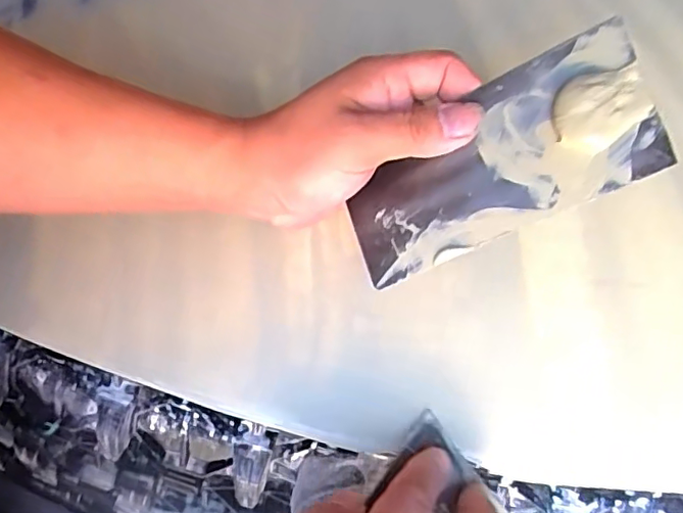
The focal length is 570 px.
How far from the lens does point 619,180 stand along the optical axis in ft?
0.799

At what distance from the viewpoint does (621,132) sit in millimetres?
249

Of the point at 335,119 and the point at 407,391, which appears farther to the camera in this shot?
the point at 407,391

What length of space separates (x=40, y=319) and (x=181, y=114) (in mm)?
150

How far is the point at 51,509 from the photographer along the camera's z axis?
530 mm

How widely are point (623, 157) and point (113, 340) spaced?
10.39 inches

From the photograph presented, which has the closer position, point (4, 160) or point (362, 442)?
point (4, 160)

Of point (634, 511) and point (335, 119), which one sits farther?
point (634, 511)

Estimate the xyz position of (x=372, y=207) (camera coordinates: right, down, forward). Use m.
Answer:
(0.014, -0.023, 0.284)

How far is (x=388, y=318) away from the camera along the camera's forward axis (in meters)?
0.309

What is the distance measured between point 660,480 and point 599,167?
158 mm

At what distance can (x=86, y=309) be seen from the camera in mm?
318

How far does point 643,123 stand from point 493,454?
6.50 inches

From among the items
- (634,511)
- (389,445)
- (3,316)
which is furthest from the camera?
(634,511)

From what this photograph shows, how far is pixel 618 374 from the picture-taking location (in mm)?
306

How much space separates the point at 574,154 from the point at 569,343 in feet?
0.346

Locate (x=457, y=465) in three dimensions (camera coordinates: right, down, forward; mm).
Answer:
(56, 103, 286)

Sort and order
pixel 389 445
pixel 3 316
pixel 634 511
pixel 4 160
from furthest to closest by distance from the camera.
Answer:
pixel 634 511, pixel 3 316, pixel 389 445, pixel 4 160

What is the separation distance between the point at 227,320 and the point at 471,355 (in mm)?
130

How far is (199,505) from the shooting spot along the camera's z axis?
43.9 cm

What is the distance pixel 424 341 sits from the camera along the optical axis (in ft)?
0.998

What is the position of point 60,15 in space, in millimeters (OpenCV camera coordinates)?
(-217, -184, 425)

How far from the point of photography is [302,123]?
10.63 inches
